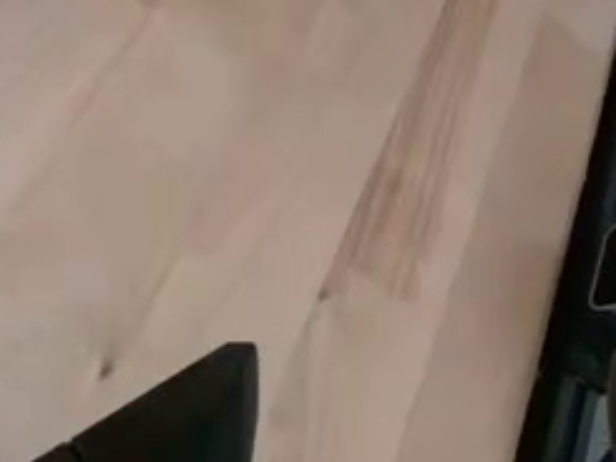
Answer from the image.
Say the depth of pixel (403, 217). Answer in a sentence.

The camera's distance to pixel (403, 217) comes out to 30.6 cm.

In this image, which is closer: pixel (501, 438) or pixel (59, 119)? Answer in a sentence.

Of pixel (501, 438) and pixel (59, 119), the camera is closer to pixel (59, 119).

What's the 3D distance pixel (577, 219) to pixel (3, 33)? Answer in a sentence.

The straight-line distance between pixel (577, 219) and pixel (3, 33) is 24.1 cm.

What's the range from the camera to pixel (3, 33)? Answer in a sentence.

The image puts pixel (3, 33) at a depth of 25.4 cm.

What's the range from the camera to pixel (401, 99)? Answer in a sentence.

Looking through the camera, pixel (401, 99) is about 32.4 cm away.

How far back from the lens is pixel (577, 219)? Answer in a sentence.

In this image, the depth of pixel (577, 219) is roughly 35.5 cm.

How far from the camera would you say pixel (267, 126) is? Answer in a sentence.

In this image, the depth of pixel (267, 126) is roughly 29.0 cm.

